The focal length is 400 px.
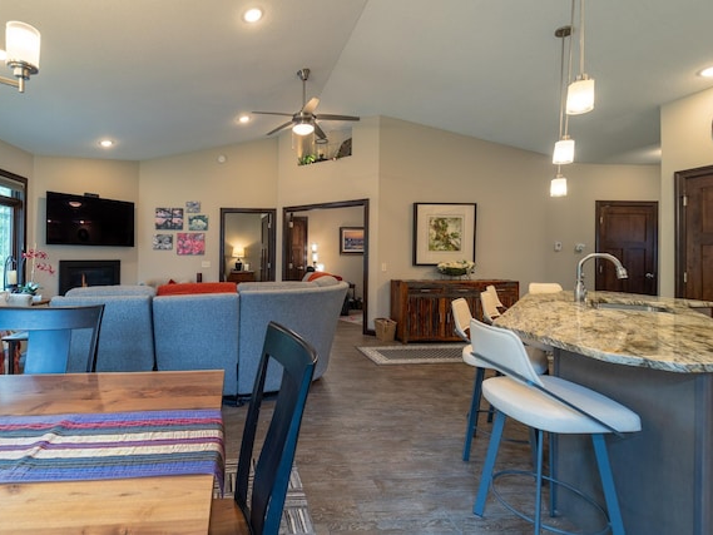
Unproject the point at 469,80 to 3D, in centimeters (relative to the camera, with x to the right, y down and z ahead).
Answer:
(125, -208, 448)

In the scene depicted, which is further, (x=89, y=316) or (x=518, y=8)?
(x=518, y=8)

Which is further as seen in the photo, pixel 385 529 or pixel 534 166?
pixel 534 166

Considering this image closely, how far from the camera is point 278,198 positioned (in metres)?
7.15

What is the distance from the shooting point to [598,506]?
1.63 m

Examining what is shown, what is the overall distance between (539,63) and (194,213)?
18.2 feet

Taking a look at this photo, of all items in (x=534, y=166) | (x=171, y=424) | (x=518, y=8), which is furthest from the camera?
(x=534, y=166)

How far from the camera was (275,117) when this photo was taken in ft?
19.8

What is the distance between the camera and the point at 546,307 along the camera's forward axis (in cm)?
230

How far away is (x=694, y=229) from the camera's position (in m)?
4.02

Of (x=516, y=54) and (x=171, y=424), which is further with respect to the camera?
(x=516, y=54)

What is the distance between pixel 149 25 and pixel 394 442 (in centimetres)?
362

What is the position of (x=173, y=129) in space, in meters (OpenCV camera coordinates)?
(-2.62, -1.97, 5.59)

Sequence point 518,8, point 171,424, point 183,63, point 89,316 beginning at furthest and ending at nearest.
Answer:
point 183,63
point 518,8
point 89,316
point 171,424

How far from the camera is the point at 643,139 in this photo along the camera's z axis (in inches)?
211

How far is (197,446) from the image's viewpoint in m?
0.91

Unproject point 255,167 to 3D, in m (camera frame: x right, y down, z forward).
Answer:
(-1.82, -1.79, 7.05)

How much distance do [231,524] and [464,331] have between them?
1876 mm

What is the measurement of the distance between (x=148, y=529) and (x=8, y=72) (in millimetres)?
4547

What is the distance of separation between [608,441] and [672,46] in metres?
3.39

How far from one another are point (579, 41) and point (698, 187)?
1853 mm

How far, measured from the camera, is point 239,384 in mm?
3071

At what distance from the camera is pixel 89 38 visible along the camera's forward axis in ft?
10.3
